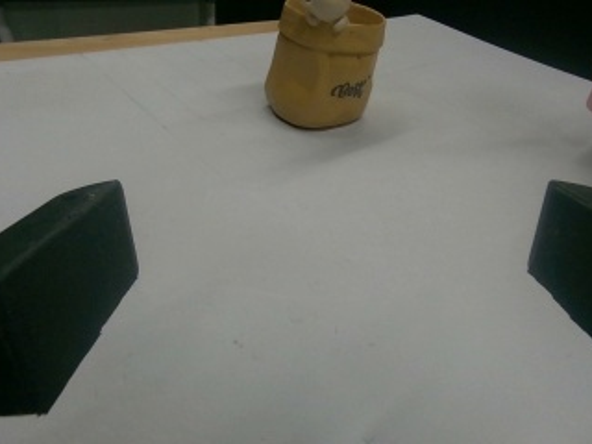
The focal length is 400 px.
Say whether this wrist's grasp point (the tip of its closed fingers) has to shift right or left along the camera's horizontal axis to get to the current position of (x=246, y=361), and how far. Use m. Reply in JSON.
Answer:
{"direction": "left", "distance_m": 0.029}

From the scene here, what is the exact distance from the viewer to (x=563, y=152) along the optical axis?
1.124ft

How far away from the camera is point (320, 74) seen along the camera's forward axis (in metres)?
0.280

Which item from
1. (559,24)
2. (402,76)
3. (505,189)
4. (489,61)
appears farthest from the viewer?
(559,24)

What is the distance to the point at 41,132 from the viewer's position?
263mm

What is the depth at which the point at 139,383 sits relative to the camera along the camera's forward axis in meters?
0.147

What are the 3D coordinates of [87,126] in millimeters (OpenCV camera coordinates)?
(-139, -64, 275)

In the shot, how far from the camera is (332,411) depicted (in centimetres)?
14.7

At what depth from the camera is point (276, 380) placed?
0.505 feet

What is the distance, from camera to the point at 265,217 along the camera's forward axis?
22.6cm

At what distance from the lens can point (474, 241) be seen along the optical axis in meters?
0.233

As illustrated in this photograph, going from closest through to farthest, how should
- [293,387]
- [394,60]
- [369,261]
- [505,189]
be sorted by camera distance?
[293,387]
[369,261]
[505,189]
[394,60]

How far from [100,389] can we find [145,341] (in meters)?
0.023

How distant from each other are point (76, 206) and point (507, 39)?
30.53 inches

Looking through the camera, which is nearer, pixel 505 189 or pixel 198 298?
pixel 198 298

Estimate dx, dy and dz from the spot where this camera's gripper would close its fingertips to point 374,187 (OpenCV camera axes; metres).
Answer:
(0.042, -0.018, 0.155)

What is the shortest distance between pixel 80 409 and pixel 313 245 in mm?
124

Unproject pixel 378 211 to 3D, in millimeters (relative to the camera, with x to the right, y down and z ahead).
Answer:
(50, -6, 243)

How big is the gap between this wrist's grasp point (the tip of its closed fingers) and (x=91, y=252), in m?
0.058

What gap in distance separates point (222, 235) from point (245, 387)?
0.083 metres

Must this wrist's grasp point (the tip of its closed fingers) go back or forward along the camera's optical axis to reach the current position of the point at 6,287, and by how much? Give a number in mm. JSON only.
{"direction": "back", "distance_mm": 52}

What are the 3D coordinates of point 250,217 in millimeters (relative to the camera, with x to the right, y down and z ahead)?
(-25, -3, 225)

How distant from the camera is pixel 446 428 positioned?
0.147 metres

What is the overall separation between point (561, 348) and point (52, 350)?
203mm

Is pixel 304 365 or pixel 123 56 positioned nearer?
pixel 304 365

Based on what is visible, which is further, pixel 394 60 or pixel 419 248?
pixel 394 60

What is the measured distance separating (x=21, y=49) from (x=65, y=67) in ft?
0.190
